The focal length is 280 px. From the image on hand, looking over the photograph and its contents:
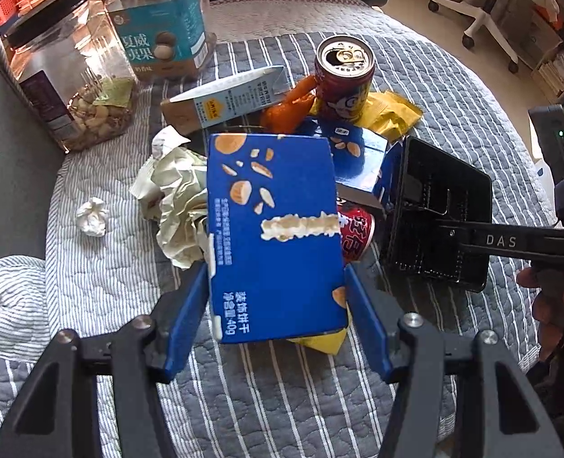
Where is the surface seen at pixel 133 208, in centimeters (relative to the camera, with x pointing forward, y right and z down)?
(22.7, -13.4, -1.6)

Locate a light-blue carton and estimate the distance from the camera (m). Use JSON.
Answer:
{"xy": [229, 99], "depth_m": 0.222}

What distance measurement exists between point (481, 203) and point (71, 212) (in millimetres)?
393

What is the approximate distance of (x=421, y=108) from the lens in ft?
0.978

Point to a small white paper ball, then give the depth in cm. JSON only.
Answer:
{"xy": [92, 217], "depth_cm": 20.4}

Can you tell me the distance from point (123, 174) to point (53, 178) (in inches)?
3.32

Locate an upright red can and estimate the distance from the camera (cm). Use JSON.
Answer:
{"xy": [345, 78], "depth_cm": 18.7}

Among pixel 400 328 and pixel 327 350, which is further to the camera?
pixel 327 350

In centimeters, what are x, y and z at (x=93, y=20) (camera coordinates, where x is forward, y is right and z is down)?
(14.9, -16.8, -17.8)

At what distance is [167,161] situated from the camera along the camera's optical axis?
182 millimetres

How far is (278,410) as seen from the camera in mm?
187

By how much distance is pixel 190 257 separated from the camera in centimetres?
20.1

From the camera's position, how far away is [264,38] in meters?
0.308

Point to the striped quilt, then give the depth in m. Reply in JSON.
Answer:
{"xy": [243, 402], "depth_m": 0.186}

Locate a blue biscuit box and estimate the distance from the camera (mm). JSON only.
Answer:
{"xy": [272, 239], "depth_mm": 113}

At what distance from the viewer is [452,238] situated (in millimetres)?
196

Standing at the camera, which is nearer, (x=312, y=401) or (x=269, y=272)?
(x=269, y=272)

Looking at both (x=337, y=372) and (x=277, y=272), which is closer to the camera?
(x=277, y=272)

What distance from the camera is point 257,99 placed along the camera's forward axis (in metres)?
0.232

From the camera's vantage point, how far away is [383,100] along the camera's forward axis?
0.879 ft

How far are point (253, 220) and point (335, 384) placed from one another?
0.534ft

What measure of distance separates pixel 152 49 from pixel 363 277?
0.290 metres
